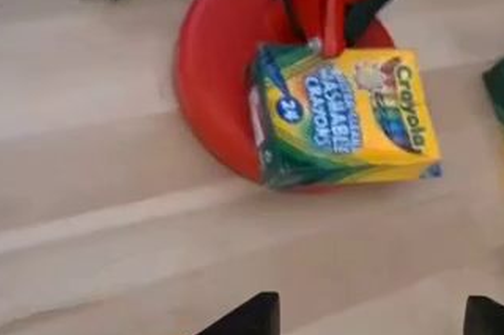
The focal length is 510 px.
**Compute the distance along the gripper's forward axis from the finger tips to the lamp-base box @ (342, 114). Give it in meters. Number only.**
0.188

